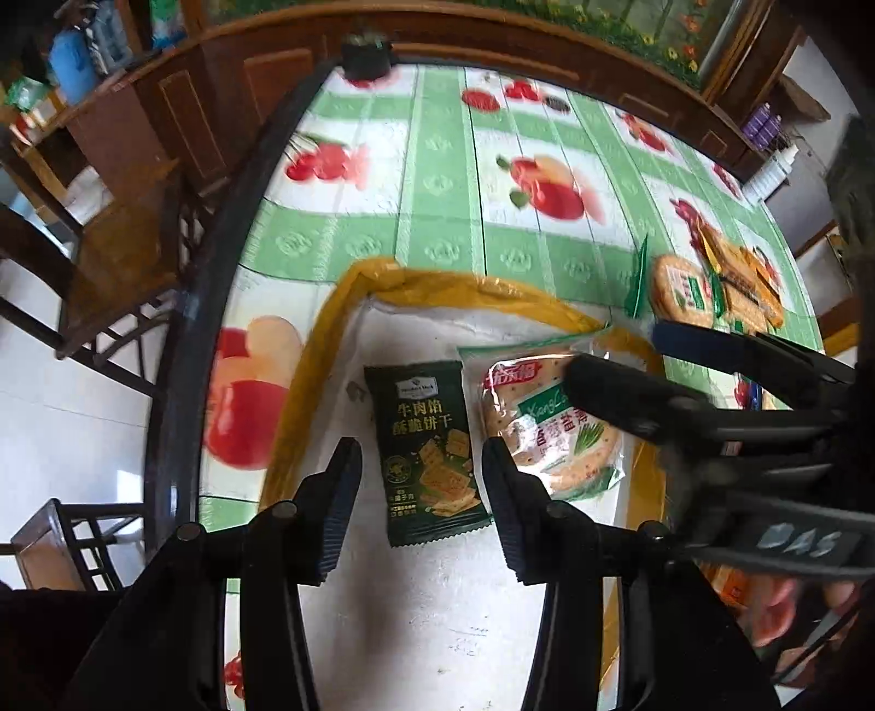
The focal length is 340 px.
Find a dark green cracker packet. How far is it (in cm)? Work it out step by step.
Position in the image: (424, 440)
Opposite edges: (380, 457), (470, 444)
Size in the image = √((470 - 380)² + (457 - 444)²) = 91 px
Actual size ≈ 4.4 cm
Distance from the camera = focal length × actual size / size in the image = 340 × 4.4 / 91 = 16.4 cm
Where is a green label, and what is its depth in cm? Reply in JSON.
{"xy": [551, 401], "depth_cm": 14.4}
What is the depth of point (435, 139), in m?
0.249
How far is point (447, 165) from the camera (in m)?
0.237
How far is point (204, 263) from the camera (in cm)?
18.0
